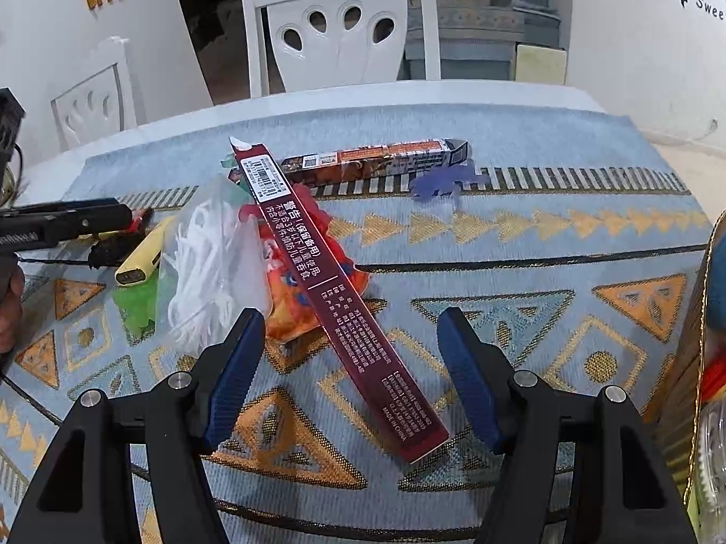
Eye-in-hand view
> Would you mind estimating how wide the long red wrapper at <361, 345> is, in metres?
0.017 metres
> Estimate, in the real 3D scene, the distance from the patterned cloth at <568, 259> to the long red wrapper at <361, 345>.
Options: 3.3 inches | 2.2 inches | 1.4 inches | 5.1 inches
5.1 inches
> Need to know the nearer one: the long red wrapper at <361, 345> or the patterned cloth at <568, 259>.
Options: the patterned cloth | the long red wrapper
the long red wrapper
